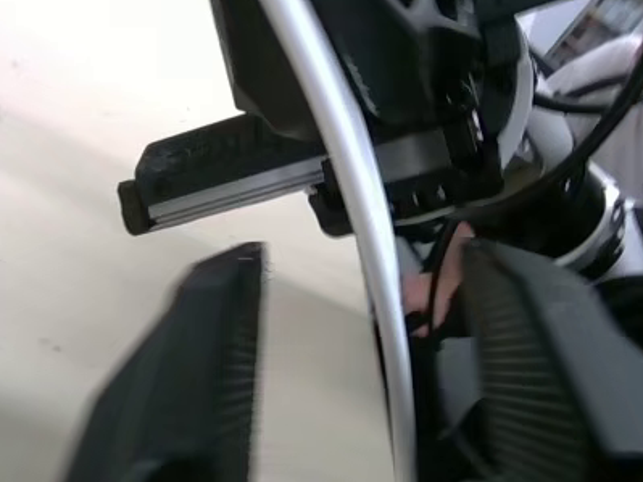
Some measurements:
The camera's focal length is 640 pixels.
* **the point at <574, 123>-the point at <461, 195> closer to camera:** point at <461, 195>
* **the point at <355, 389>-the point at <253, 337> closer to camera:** point at <253, 337>
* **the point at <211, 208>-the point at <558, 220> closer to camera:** point at <211, 208>
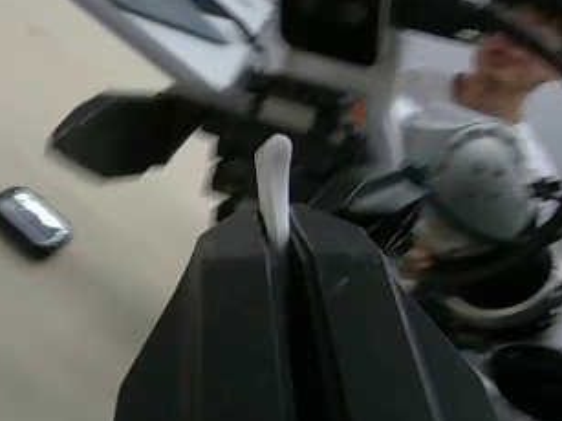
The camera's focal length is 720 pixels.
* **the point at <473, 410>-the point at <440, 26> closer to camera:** point at <473, 410>
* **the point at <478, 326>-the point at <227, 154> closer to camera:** point at <227, 154>
